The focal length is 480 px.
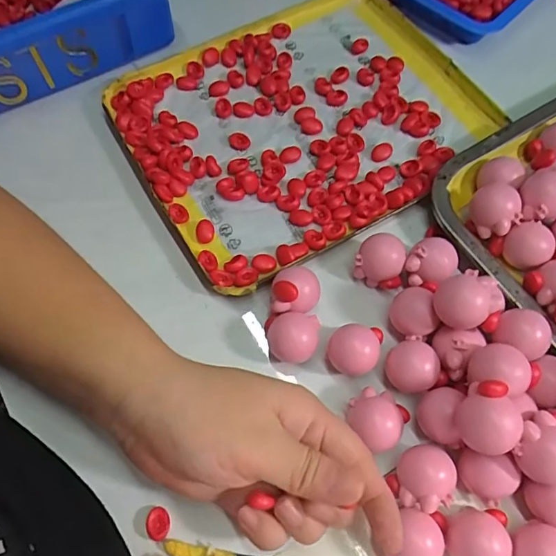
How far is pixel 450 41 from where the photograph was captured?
397 millimetres

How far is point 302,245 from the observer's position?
312 millimetres

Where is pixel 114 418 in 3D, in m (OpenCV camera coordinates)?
(-0.076, 0.065, 0.218)

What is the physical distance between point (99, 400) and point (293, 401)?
0.294 ft

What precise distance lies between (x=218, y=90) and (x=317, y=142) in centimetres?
9.0

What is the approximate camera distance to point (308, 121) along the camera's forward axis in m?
0.36

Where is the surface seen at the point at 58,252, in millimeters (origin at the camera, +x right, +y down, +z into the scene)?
(-117, -14, 255)

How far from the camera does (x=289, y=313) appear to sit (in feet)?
0.91

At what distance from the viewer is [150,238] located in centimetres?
32.2

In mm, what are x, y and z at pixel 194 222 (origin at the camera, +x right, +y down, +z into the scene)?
(-55, -37, 319)

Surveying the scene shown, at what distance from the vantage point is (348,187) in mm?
329

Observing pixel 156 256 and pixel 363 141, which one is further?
pixel 363 141

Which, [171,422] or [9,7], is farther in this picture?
[9,7]

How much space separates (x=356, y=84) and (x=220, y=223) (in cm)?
16.1

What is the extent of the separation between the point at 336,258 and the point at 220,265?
7.6 cm

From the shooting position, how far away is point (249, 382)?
217 mm

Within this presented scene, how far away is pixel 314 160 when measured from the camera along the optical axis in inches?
13.71

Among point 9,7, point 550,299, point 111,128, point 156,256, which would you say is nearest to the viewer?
point 550,299

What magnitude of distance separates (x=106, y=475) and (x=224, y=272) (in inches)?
5.30

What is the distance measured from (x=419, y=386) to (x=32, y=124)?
13.28 inches

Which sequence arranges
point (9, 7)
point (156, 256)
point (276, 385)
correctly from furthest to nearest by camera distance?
point (9, 7) > point (156, 256) > point (276, 385)

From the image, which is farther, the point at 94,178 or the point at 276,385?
the point at 94,178

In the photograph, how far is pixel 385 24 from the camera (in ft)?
1.31
